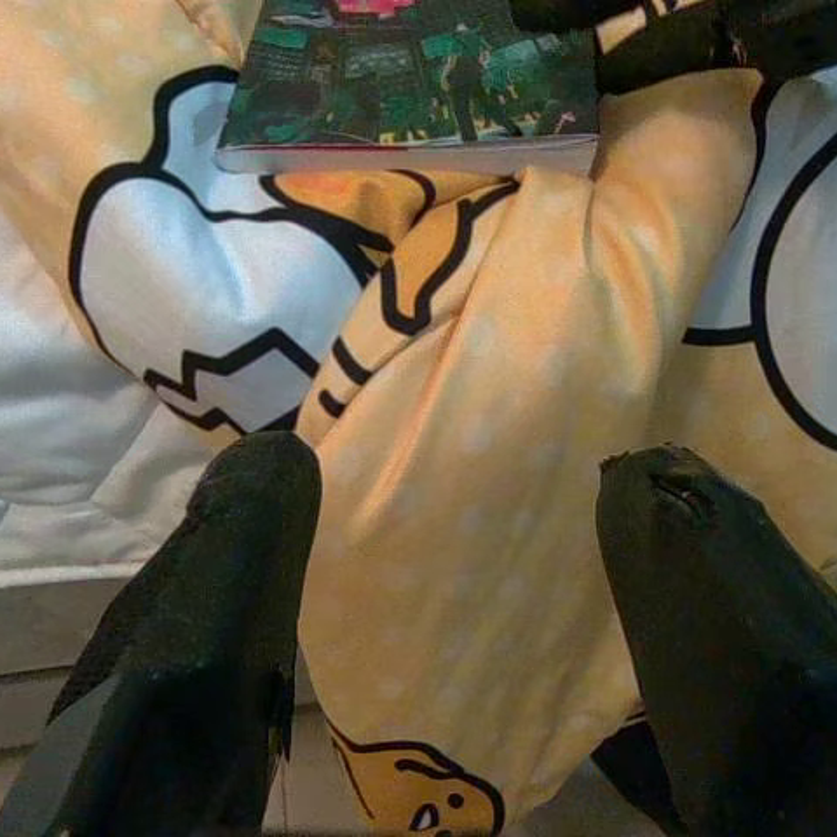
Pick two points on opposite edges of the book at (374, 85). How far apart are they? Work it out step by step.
Real span ≈ 13.5 cm
Edge pixels: (238, 85), (595, 87)
Apparent span = √((595 - 238)² + (87 - 85)²) = 357 px
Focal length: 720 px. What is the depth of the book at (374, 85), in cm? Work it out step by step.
Distance = focal length × real span / apparent span = 720 × 13.5 / 357 = 27.2 cm
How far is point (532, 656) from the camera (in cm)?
29.0
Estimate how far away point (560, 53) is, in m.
0.27
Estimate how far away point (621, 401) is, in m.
0.23
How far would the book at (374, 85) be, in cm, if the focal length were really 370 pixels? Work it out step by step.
Distance = focal length × real span / apparent span = 370 × 13.5 / 357 = 14.0 cm
